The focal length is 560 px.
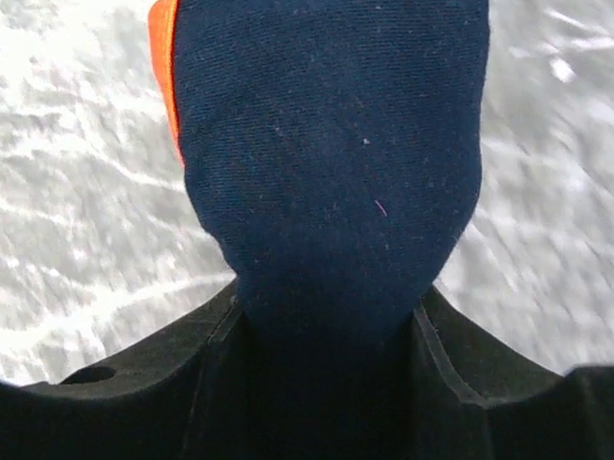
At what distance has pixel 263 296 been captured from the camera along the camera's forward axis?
0.104 meters

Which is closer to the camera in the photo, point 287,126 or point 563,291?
point 287,126

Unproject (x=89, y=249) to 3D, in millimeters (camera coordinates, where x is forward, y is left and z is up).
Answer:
(241, 90, -8)

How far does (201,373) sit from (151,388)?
1.7 cm

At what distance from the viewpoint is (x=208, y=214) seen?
10.4cm

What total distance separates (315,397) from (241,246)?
0.105 ft

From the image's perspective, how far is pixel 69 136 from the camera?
0.223 metres

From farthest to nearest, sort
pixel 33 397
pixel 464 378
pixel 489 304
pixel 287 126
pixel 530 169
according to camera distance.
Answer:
pixel 489 304, pixel 530 169, pixel 287 126, pixel 464 378, pixel 33 397

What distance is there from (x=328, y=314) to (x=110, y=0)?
0.161 m

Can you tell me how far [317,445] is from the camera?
0.360ft

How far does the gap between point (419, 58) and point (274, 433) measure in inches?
3.01

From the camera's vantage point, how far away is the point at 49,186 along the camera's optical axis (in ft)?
0.759

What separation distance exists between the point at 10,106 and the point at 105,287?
3.20 inches

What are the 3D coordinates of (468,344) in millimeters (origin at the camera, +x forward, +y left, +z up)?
(86, -25, -18)

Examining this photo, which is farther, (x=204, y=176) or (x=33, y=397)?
(x=204, y=176)

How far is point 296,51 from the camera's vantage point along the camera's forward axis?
0.092m

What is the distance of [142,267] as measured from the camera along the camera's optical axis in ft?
0.797

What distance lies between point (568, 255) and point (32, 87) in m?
0.227

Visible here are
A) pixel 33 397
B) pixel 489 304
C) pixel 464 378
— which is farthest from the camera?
pixel 489 304

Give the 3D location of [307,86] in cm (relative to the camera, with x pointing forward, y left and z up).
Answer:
(9.2, 0.0, 2.4)

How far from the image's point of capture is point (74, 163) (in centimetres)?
22.7

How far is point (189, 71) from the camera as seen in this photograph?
9.8 centimetres

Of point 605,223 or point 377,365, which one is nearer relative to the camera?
point 377,365
